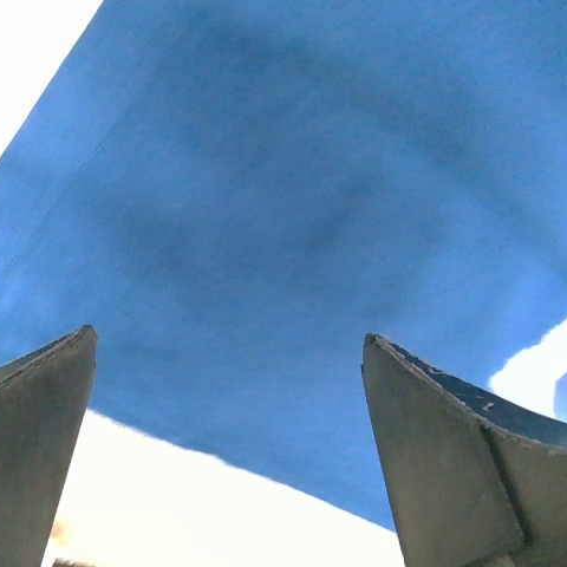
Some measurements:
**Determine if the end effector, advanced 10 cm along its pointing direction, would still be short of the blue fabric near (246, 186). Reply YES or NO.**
NO.

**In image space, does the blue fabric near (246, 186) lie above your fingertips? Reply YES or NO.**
YES.

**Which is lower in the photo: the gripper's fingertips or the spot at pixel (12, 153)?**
The gripper's fingertips.

